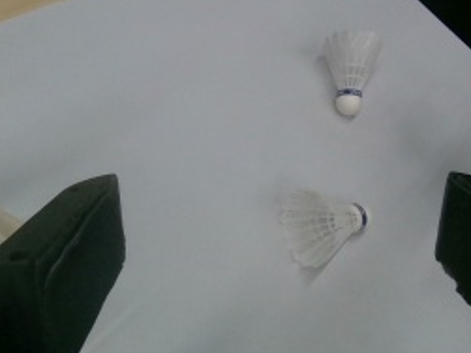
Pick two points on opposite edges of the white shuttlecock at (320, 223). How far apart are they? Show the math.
Physical size ≈ 6.1 cm
Endpoints: (310, 265), (327, 200)
Size in pixels = √((327 - 310)² + (265 - 200)²) = 67 px
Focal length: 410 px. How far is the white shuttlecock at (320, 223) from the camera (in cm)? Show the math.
Depth = focal length · physical size / size in pixels = 410 · 6.1 / 67 = 37.3 cm
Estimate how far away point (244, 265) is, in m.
0.336
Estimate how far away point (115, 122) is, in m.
0.356
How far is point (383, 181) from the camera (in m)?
0.410
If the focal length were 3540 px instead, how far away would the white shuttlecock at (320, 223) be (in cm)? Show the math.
Depth = focal length · physical size / size in pixels = 3540 · 6.1 / 67 = 322.3 cm
